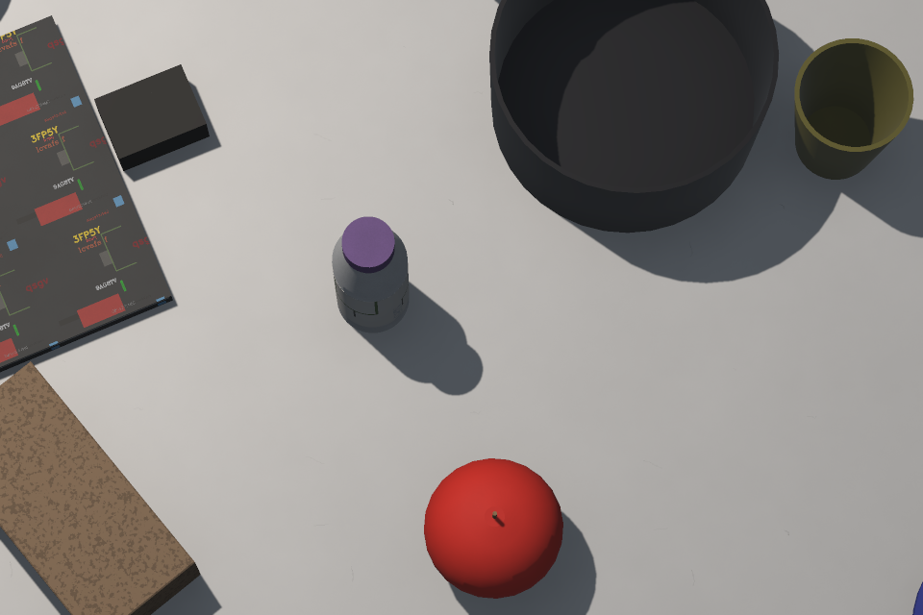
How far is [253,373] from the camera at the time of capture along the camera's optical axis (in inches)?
73.57

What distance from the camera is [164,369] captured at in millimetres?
1869

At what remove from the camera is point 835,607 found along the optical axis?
183.6 cm

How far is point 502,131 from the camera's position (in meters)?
1.855

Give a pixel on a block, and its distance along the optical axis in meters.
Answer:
[152,117], 1.881 meters

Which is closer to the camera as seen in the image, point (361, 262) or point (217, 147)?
point (361, 262)

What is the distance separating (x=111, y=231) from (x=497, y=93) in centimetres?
25.5

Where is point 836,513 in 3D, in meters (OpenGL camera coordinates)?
(0.224, -0.123, -1.850)

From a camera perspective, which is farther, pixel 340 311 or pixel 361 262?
pixel 340 311

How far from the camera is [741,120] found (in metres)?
1.905

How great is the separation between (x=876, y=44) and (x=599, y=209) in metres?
0.189

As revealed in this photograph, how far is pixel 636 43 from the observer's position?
1.917 meters

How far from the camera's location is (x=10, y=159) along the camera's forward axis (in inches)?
74.39

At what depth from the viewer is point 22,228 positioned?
1.879m

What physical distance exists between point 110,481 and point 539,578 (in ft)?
0.840

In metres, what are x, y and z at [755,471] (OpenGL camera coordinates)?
(0.176, -0.098, -1.856)

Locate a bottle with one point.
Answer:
(370,276)

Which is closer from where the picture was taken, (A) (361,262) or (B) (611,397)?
(A) (361,262)

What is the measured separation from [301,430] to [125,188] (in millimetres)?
184
